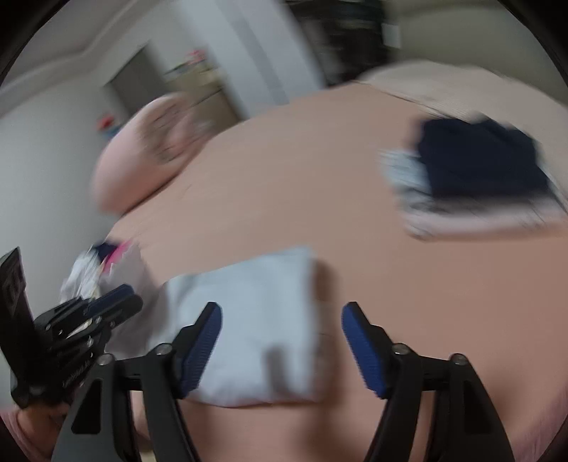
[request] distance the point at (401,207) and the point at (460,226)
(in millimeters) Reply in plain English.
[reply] The distance separating the point at (401,207) and the point at (460,226) is roughly 57 millimeters.
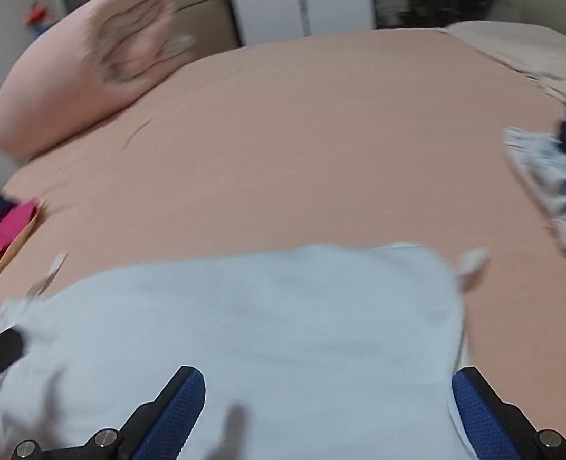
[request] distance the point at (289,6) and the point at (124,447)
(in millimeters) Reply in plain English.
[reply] The distance separating the point at (289,6) and the point at (124,447) is roughly 1930 millimeters.
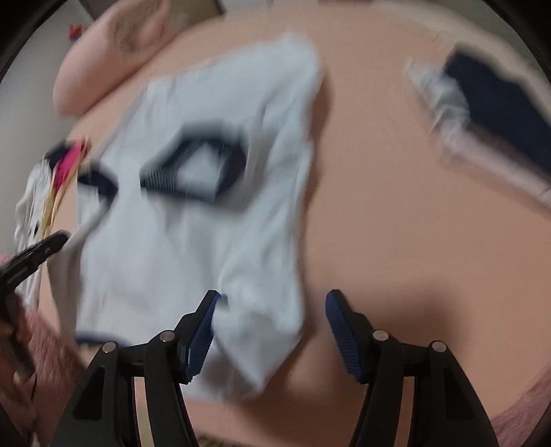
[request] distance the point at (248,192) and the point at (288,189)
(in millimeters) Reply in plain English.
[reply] The distance separating the point at (248,192) and the point at (288,189) is roughly 23 millimeters.
